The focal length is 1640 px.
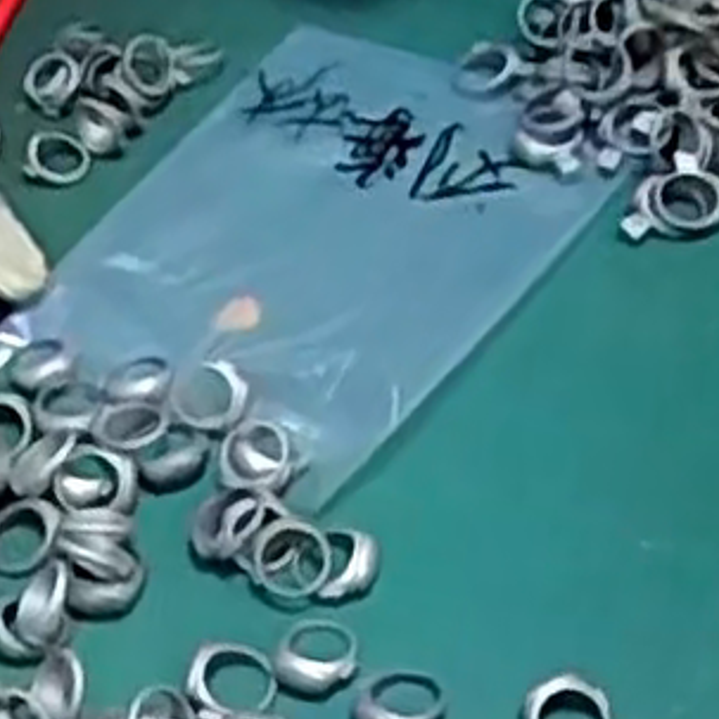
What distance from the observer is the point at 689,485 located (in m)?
0.46

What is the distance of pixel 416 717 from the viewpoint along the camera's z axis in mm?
409

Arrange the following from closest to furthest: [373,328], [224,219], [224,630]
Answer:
[224,630]
[373,328]
[224,219]

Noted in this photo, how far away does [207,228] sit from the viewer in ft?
1.81

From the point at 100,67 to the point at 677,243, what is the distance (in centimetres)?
23.0

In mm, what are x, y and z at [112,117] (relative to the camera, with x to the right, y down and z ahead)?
(-89, -87, 592)

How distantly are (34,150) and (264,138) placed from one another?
0.08m

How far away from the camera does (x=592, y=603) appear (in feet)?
1.42

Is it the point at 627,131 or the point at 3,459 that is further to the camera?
the point at 627,131

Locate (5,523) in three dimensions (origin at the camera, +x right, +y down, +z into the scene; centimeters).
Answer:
(-10.2, 4.7, 47.0)

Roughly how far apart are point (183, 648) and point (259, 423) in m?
0.07

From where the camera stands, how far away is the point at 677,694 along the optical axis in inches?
16.16

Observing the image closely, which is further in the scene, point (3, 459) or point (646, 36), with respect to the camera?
point (646, 36)

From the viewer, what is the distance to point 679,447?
47.2cm

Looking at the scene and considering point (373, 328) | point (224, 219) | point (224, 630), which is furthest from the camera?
point (224, 219)

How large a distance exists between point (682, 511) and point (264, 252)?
168 mm

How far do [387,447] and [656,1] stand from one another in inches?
8.07

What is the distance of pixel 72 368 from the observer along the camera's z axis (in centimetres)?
51.1

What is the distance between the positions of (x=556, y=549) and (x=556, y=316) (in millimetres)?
94

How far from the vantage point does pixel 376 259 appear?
53.7 centimetres

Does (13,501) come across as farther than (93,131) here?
No

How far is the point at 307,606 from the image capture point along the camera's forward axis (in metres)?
0.44

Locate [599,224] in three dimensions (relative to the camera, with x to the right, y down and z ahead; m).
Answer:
(0.079, -0.044, 0.541)
